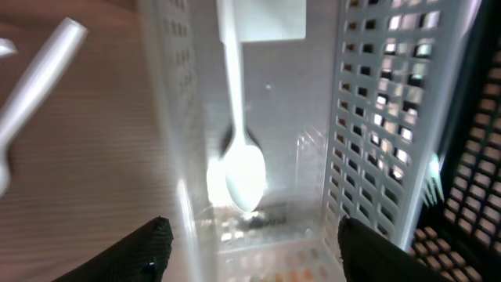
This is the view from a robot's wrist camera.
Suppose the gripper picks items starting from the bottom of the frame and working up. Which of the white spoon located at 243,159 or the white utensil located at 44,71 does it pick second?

the white utensil

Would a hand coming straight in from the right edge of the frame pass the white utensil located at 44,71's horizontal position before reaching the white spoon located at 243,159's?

no

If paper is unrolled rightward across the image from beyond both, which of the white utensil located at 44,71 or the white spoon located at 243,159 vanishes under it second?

the white spoon

